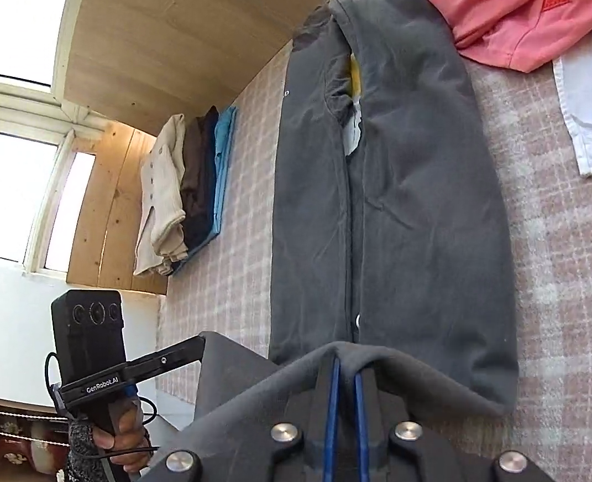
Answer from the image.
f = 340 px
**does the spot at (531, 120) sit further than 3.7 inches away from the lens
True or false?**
true

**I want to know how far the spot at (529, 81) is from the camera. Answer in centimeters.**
About 15.6 centimeters.

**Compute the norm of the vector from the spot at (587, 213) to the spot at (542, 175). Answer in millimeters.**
It comes to 33 millimeters.

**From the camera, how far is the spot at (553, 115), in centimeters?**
Around 14.2 centimeters.

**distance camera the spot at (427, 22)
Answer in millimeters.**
Estimated at 203 millimeters.

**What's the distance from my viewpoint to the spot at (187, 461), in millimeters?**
The depth is 62 millimeters.

